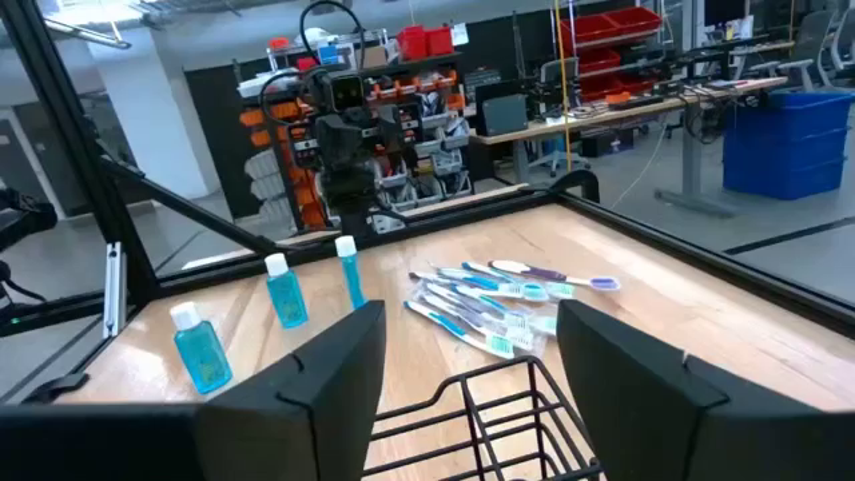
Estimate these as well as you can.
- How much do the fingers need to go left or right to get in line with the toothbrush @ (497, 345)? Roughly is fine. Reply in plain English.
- Lining my fingers up with the toothbrush @ (497, 345) takes a sideways move of 2 inches right.
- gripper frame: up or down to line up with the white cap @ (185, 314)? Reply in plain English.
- To aim directly at the white cap @ (185, 314), the end effector must shift, in its own frame, down.
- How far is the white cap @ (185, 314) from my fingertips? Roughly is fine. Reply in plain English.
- The gap between the jaw tips and the white cap @ (185, 314) is about 15 inches.
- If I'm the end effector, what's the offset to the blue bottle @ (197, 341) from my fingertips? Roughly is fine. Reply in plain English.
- The three-part move needed to put the fingertips on the blue bottle @ (197, 341) is 9 inches left, 7 inches down and 10 inches forward.
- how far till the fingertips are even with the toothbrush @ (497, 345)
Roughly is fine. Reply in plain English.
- The toothbrush @ (497, 345) lies ahead of the gripper tips, along the gripper axis, by 10 inches.
